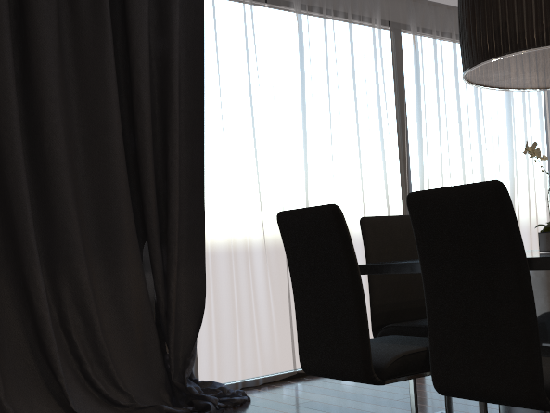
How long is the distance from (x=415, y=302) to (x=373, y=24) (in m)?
2.81

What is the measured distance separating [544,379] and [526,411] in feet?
3.75

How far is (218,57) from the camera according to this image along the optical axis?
203 inches

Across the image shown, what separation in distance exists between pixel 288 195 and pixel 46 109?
169 cm

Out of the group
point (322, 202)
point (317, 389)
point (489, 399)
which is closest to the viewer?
point (489, 399)

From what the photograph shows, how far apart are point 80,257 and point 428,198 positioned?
2657 millimetres

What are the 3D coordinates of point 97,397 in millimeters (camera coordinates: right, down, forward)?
(-885, 971, 4304)

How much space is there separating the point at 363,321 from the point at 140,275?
2.36 metres

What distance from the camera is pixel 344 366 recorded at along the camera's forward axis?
100 inches

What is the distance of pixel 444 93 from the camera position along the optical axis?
633 centimetres

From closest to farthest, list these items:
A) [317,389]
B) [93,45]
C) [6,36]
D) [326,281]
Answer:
[326,281], [6,36], [93,45], [317,389]

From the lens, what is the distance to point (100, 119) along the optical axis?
4.51 meters

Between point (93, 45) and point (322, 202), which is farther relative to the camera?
point (322, 202)

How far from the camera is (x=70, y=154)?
4.44 m

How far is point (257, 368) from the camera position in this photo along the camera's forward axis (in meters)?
5.12

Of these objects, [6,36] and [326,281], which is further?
[6,36]

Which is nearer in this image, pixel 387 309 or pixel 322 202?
pixel 387 309

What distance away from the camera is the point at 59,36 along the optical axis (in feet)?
14.7

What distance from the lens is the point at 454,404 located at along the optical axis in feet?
13.1

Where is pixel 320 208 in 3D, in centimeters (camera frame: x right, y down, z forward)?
(14, 1, 254)

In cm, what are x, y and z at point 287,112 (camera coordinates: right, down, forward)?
(9, -62, 550)

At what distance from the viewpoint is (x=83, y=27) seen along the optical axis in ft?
14.8

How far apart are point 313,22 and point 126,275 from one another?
224 centimetres
